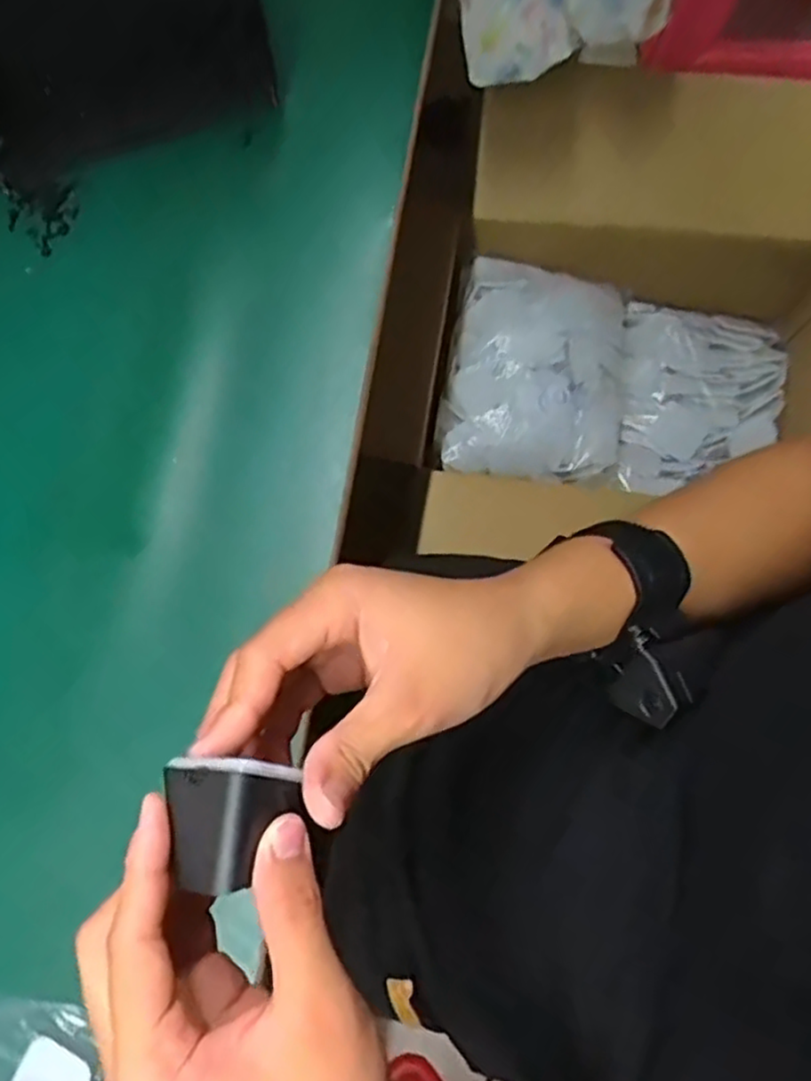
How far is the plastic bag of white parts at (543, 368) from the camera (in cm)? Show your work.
Opposite edges: (530, 265), (530, 478)
Physical span ≈ 28.5 cm
Span in pixels = 478 − 265 = 213 px
Focal length ≈ 710 px
Distance = focal length × physical span ÷ span in pixels = 710 × 28.5 ÷ 213 = 95.0 cm
